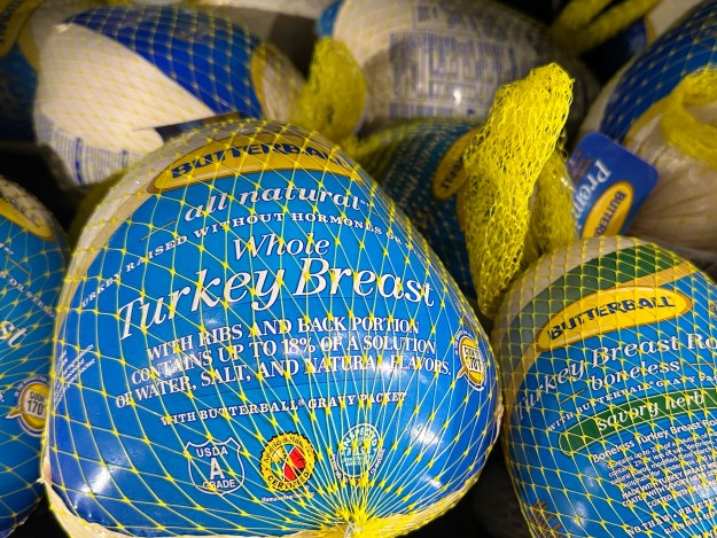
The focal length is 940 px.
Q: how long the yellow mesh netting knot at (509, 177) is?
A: 5 inches
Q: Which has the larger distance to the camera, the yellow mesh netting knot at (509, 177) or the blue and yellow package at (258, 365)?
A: the yellow mesh netting knot
